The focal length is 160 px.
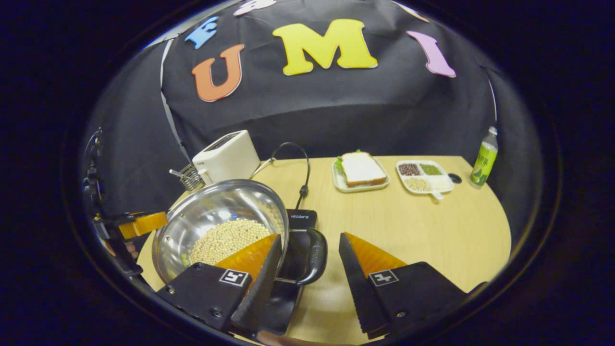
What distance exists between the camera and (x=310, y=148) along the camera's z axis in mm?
636

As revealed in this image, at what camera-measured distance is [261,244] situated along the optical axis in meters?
0.116

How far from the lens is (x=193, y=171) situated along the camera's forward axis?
475 mm

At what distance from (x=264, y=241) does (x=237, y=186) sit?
156 millimetres

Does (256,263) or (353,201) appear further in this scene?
(353,201)

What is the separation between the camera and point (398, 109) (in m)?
0.474

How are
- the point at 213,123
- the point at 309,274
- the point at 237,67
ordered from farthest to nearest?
the point at 213,123 → the point at 237,67 → the point at 309,274

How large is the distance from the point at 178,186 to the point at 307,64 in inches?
42.07

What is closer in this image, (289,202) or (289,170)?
(289,202)

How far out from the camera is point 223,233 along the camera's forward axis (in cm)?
21.8

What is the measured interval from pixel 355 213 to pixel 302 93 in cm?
49.5

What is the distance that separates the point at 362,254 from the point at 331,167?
393 mm

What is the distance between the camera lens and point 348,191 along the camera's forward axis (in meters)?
0.369

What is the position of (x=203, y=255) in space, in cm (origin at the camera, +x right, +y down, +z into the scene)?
(-17.2, 14.6, 17.8)

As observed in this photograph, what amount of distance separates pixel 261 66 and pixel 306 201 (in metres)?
0.596

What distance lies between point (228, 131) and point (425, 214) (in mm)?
797

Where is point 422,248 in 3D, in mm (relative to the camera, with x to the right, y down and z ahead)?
(213, 152, 199)

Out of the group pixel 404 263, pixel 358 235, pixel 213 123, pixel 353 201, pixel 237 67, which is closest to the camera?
pixel 404 263

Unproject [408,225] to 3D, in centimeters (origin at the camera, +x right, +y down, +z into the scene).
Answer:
(20.4, 11.3, 25.3)

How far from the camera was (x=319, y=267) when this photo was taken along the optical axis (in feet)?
0.341

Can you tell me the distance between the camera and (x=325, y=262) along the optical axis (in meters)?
0.110

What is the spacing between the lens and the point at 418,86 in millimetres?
386

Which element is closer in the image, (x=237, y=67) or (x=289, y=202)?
(x=289, y=202)
